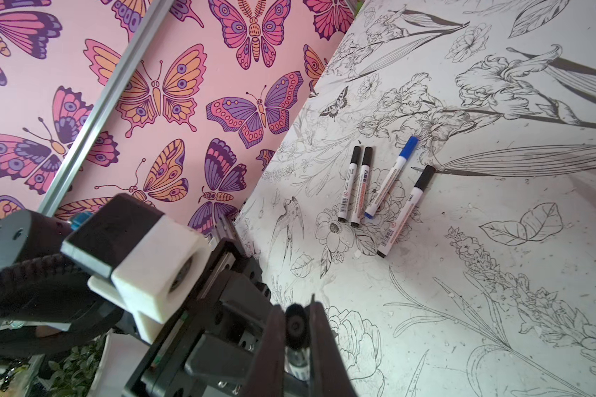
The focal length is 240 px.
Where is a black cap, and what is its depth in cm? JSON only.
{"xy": [430, 170], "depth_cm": 33.2}
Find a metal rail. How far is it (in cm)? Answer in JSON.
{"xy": [79, 155], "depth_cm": 53.0}
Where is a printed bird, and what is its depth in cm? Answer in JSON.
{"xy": [292, 212], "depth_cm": 52.5}
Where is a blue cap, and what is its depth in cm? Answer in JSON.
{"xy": [411, 144], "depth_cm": 36.9}
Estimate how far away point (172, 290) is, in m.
0.10
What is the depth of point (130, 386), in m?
0.13
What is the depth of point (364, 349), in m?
0.31
